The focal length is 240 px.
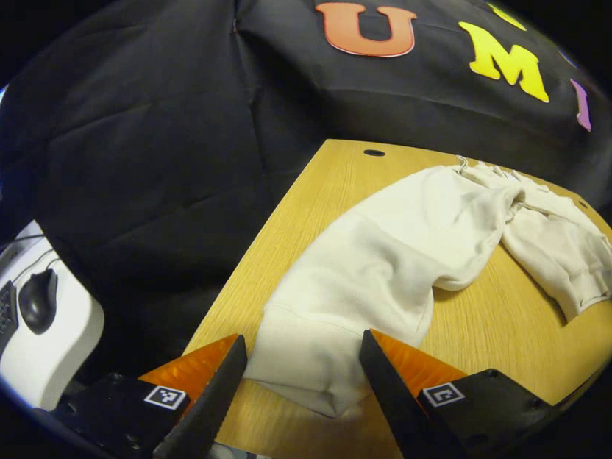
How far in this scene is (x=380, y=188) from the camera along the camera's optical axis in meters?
0.344

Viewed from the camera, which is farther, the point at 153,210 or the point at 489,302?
the point at 153,210

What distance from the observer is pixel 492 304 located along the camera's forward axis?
0.148 metres

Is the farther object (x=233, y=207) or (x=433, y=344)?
(x=233, y=207)

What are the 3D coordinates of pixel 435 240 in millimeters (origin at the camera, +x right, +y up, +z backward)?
(130, -11, -210)

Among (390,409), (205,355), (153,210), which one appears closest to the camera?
(390,409)

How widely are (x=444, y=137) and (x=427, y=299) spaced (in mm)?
642

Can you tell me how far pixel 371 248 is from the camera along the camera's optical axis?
0.179m

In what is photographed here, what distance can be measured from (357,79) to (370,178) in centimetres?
41.0

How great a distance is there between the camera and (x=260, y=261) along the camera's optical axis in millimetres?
215

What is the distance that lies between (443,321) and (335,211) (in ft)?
0.614

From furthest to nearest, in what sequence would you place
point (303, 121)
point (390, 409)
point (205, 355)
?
point (303, 121) > point (205, 355) > point (390, 409)

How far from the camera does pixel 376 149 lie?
0.546 m

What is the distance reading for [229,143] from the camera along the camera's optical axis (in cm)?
59.4

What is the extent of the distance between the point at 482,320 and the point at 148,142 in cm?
67.5

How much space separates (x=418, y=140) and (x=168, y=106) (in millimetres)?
680

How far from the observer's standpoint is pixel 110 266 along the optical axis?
45.5 cm

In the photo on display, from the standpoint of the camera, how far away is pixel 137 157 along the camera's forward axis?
425 mm

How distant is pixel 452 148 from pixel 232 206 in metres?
0.702

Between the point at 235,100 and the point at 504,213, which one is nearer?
the point at 504,213

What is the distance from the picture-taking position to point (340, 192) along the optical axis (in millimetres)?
333

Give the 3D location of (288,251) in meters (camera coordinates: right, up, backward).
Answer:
(-0.017, -0.024, -0.224)

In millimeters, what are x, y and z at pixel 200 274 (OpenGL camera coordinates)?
(-339, -158, -688)
